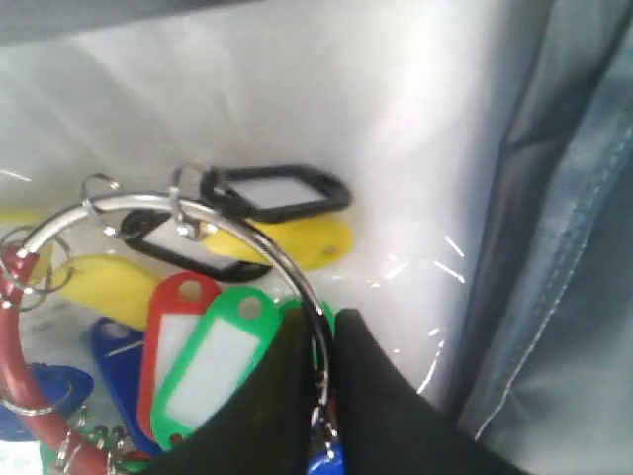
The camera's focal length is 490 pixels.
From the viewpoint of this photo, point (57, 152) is 141 mm away.
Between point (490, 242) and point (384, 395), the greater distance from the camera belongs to point (490, 242).
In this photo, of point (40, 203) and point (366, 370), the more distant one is point (40, 203).
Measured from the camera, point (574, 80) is 118 mm away.
